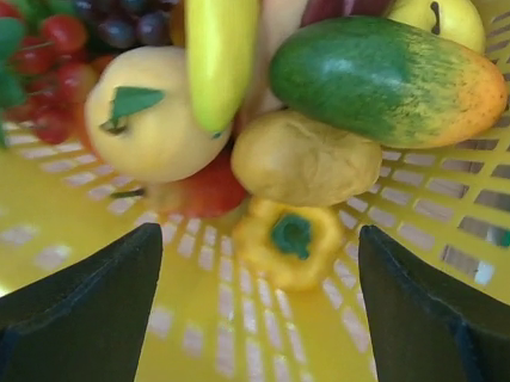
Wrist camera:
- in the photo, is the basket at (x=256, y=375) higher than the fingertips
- no
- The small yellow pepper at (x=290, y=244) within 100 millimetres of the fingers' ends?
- no
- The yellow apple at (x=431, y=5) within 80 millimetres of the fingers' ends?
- no
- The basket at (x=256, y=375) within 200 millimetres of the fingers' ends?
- yes
